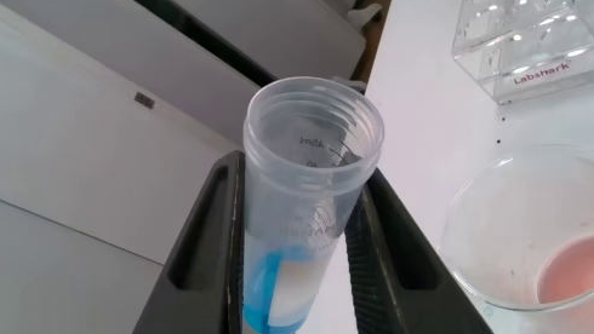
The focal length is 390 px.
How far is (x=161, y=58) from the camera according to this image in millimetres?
1023

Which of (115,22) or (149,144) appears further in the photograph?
(115,22)

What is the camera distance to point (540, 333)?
0.835ft

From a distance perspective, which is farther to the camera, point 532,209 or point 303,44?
point 303,44

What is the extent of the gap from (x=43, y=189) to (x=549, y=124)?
970 millimetres

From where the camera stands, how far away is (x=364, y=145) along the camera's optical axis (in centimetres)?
10.5

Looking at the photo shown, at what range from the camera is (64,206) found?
0.903 metres

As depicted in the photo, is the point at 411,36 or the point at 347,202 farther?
the point at 411,36

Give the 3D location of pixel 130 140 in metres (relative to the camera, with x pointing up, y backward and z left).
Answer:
(0.060, -0.861, 0.381)

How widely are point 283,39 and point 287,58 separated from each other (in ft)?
0.262

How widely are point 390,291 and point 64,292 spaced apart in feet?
3.527

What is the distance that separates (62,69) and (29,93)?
90 millimetres

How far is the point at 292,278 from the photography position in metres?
0.118

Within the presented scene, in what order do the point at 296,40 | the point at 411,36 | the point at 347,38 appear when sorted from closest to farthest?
1. the point at 411,36
2. the point at 296,40
3. the point at 347,38

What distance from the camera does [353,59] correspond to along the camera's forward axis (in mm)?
1849

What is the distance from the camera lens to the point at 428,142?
399 mm

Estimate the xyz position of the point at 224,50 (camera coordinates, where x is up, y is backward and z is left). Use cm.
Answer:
(47.4, -158.5, 29.6)

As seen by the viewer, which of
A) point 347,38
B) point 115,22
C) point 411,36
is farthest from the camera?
point 347,38

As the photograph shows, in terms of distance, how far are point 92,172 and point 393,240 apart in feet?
3.055

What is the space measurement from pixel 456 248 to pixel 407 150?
214 millimetres

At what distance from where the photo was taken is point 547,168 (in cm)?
19.6

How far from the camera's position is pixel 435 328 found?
72 mm

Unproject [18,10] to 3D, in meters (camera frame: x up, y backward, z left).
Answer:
(0.371, -0.860, 0.653)
